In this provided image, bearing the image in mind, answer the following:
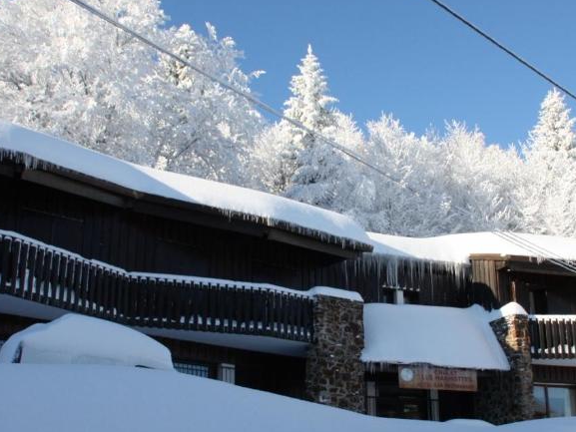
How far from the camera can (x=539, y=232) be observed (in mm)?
39403

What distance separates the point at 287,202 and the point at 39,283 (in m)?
6.80

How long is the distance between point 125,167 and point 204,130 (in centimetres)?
1213

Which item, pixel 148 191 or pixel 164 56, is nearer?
pixel 148 191

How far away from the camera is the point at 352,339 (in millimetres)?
19240

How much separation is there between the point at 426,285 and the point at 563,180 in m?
21.5

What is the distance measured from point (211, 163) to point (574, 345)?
14.6 meters

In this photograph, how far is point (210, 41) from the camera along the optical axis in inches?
1265

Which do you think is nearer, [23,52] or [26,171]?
[26,171]

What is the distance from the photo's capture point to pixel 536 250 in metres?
22.9

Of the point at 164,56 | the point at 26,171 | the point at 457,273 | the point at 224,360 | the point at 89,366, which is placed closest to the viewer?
the point at 89,366

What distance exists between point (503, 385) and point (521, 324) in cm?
178

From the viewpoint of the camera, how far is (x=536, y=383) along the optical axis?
23.0m

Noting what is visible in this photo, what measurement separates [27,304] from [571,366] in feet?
53.2

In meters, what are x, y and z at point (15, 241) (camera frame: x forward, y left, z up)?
(14.53, 4.94, -0.48)

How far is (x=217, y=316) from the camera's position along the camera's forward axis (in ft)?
58.1

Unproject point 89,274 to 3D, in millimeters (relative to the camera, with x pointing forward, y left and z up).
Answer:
(16114, 4014, -1197)

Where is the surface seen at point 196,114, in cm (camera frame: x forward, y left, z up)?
(2902, 333, 369)

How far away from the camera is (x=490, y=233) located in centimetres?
2413

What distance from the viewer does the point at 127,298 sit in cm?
1697

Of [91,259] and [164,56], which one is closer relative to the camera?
[91,259]

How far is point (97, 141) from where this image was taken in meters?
26.8

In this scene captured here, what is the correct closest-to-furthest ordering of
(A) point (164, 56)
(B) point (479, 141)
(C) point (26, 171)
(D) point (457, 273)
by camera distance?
(C) point (26, 171), (D) point (457, 273), (A) point (164, 56), (B) point (479, 141)
